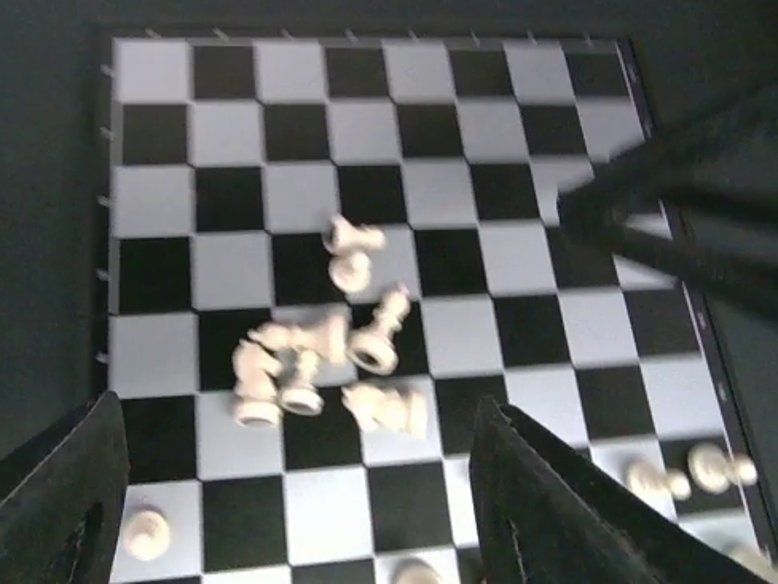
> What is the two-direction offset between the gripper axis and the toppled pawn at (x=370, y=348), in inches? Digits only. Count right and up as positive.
1.0, -2.9
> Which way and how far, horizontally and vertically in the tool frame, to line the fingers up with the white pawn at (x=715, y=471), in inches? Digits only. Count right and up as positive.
6.5, -5.0
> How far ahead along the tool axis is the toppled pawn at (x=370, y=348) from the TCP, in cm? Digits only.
12.2
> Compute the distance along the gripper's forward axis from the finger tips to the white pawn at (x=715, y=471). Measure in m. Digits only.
0.112
